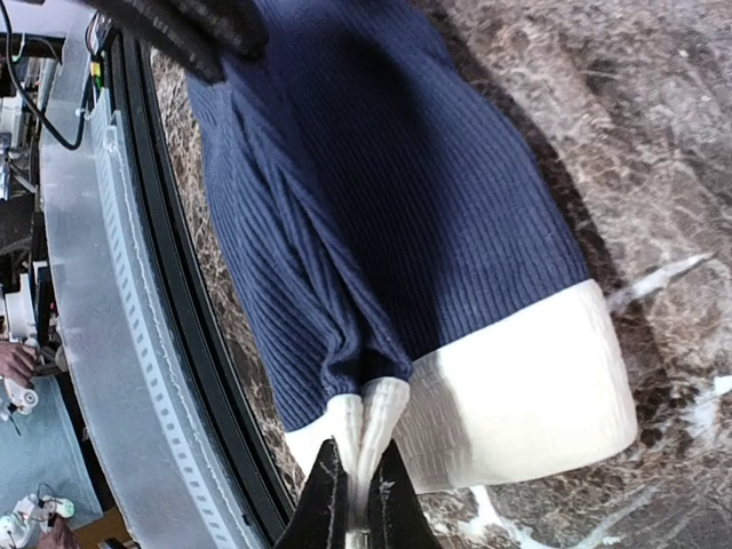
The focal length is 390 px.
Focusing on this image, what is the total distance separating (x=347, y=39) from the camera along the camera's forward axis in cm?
10.1

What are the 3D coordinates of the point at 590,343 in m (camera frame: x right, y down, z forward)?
(0.048, 0.014, 0.070)

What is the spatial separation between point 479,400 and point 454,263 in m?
0.032

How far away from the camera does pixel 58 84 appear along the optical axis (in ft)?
1.545

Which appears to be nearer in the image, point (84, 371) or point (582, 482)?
point (582, 482)

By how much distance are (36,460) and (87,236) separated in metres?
0.607

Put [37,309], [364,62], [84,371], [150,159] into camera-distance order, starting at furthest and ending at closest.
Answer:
[37,309] > [84,371] > [150,159] > [364,62]

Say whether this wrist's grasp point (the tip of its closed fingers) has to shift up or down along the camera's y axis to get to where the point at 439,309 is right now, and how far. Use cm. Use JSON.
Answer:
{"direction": "up", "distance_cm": 4.4}

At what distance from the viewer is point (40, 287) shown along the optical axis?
561mm

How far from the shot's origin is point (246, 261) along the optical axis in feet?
0.294

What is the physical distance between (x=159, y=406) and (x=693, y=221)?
0.300 meters

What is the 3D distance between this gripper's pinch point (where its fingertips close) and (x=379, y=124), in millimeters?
91

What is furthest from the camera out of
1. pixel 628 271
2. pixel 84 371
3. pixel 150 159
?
pixel 84 371

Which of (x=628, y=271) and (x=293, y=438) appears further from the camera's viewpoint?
(x=293, y=438)

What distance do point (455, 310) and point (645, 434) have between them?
60 millimetres

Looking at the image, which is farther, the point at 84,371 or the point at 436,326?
the point at 84,371

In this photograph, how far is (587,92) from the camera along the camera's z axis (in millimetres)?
75

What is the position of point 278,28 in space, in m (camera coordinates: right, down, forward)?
(-0.025, -0.079, 0.107)

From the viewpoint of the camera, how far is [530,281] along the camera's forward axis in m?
0.078

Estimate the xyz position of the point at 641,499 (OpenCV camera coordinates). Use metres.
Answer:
(0.076, 0.060, 0.073)

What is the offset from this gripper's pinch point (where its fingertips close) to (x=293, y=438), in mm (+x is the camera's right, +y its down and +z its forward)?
(-17, -7, 6)

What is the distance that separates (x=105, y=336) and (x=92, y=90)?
254mm

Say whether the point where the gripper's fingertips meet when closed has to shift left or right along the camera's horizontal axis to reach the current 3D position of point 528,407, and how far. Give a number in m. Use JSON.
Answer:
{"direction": "right", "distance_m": 0.037}

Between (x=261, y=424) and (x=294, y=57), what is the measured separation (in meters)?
0.152

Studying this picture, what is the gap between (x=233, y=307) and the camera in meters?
0.171

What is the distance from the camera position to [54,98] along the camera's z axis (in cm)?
49.3

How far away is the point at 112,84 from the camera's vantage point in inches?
10.67
